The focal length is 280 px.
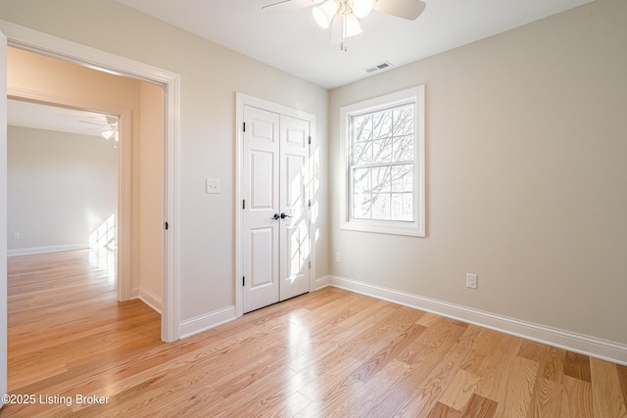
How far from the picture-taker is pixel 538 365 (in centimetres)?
195

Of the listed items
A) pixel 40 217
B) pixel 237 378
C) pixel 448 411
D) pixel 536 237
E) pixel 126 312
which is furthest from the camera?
pixel 40 217

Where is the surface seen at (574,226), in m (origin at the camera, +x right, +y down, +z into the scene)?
(1.96, 0.13, 2.11)

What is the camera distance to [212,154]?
2541mm

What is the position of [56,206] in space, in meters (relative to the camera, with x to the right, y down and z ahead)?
(-5.49, -0.06, 6.00)

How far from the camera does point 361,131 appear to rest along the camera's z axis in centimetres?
346

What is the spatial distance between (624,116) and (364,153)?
213 cm

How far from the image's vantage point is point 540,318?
7.43 feet

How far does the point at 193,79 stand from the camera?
2.41 metres

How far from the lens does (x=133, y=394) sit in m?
1.67

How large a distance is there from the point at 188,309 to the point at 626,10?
12.8ft

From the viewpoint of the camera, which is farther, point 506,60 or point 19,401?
point 506,60

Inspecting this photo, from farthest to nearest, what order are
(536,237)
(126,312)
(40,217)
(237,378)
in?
1. (40,217)
2. (126,312)
3. (536,237)
4. (237,378)

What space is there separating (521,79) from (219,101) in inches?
102

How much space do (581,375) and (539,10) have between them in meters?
2.59

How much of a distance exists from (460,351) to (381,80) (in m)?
2.76

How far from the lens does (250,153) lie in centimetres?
284

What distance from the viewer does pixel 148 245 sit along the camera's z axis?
3129 millimetres

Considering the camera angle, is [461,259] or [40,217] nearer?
[461,259]

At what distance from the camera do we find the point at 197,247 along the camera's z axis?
2451 millimetres

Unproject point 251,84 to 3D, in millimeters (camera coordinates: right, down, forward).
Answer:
(-628, -1256, 2836)

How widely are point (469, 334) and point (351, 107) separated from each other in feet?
8.82

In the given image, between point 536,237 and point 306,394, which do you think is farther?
point 536,237
